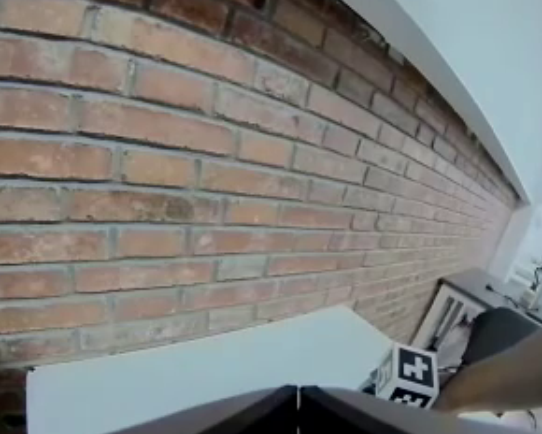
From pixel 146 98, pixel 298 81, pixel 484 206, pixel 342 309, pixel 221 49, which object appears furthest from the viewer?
pixel 484 206

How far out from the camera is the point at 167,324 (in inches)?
19.55

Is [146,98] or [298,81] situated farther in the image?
[298,81]

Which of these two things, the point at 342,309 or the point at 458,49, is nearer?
the point at 458,49

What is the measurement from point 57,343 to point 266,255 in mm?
422

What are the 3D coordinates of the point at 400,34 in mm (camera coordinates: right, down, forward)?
(239, -351, 465)

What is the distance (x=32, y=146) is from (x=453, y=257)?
1772mm

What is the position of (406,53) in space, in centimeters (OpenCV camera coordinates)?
(28.3, -35.8, 53.4)

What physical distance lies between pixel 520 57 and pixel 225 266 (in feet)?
4.088

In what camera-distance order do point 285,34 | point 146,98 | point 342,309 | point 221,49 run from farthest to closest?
point 342,309 → point 285,34 → point 221,49 → point 146,98

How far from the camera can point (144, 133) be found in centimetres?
37.9

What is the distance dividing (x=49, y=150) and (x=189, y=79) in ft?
0.695

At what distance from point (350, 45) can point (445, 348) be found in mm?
2411

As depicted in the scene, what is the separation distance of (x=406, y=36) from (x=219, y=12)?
340mm

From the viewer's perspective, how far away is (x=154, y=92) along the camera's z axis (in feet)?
1.206

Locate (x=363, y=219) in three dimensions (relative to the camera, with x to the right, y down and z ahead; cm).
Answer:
(25.3, 0.5, 75.1)

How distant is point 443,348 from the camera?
1.955 m

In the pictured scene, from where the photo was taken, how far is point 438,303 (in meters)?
1.388

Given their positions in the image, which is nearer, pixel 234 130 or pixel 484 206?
pixel 234 130

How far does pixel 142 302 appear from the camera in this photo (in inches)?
17.90

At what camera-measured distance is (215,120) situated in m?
0.432

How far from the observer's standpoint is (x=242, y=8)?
1.277ft

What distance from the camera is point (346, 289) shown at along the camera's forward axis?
2.708ft
